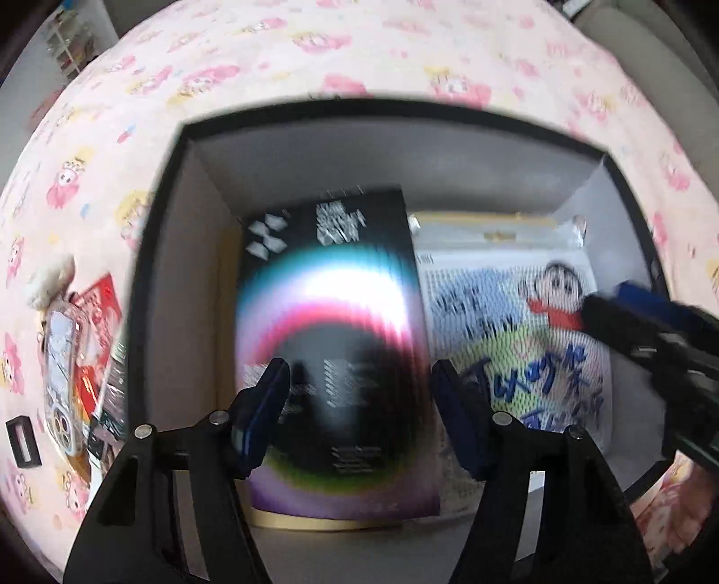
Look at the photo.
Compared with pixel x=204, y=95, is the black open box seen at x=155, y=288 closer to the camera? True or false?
True.
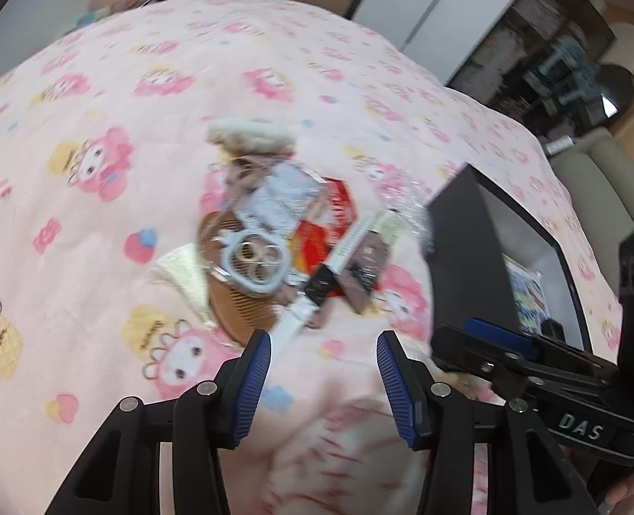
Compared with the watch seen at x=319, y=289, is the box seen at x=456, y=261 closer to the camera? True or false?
False.
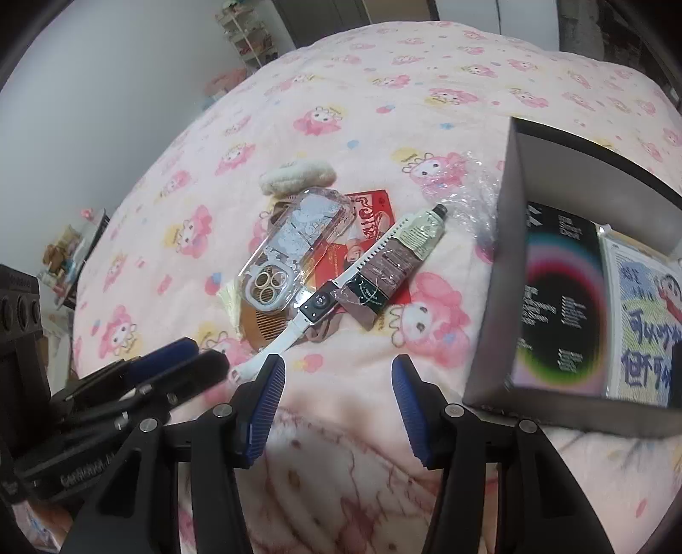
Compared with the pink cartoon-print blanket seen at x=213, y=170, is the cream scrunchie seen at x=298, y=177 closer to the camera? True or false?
True.
